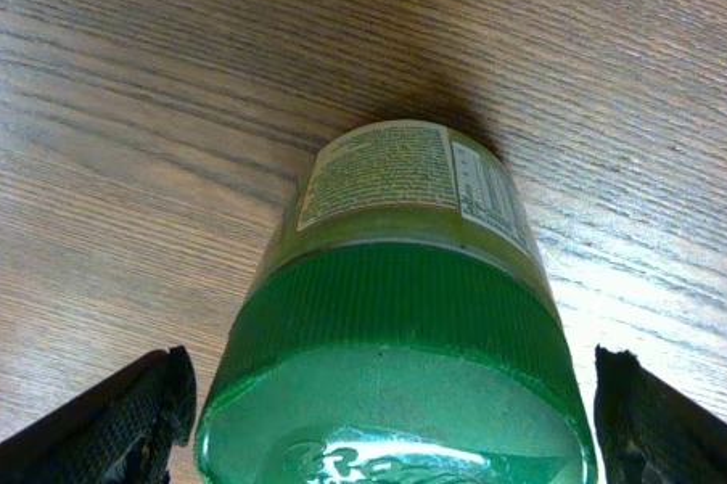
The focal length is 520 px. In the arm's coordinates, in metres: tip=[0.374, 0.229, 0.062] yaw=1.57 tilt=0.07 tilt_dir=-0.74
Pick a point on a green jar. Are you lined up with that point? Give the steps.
Green jar: pixel (396, 381)
Spot straight below the gripper: (378, 384)
Error right in the image ≈ 0.003 m
Error up in the image ≈ 0.016 m
Image right, in the arm's axes = (cos(yaw), sin(yaw)) = (cos(1.57), sin(1.57)) = (0.001, 1.000)
Image up, in the arm's axes = (-sin(yaw), cos(yaw)) = (-1.000, 0.001)
Move = error right · image right + error up · image up = 0.003 · (0.001, 1.000) + 0.016 · (-1.000, 0.001) = (-0.016, 0.003) m
New position = tip + move = (0.374, 0.229) + (-0.016, 0.003) = (0.358, 0.232) m
Length of the move = √((-0.016)² + 0.003²) = 0.016 m
Lined up (within 0.02 m)? 0.016 < 0.02, so yes
